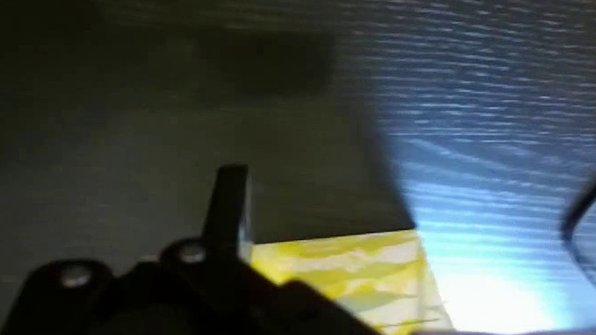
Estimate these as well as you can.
Prompt: Which is nearer to the camera, would you say: the spot at pixel (x=88, y=102) or the spot at pixel (x=559, y=133)?
Response: spot at pixel (x=88, y=102)

Prompt: Distance between the spot at pixel (x=318, y=234) and the spot at pixel (x=197, y=215) please
Measure in centimetres. Just the number.
Response: 6.4

Prompt: What distance separates the spot at pixel (x=197, y=215) from the camera, in centimetres? Just the number.
Response: 31.0

Prompt: Straight-line distance, the spot at pixel (x=18, y=189) to the spot at pixel (x=174, y=318), in centimetres? Just the number.
Response: 19.2

Prompt: How far does the spot at pixel (x=582, y=13) lie from the point of view of this shot, in centimetres? Just the number.
Response: 27.6

Prompt: Is the distance from the camera to the spot at pixel (x=18, y=189) smaller than the distance from the camera to the spot at pixel (x=174, y=318)? Return a boolean.
Response: false

Prompt: Depth estimate for the spot at pixel (x=318, y=234), please. Measure in centimetres. Just the number.
Response: 33.5

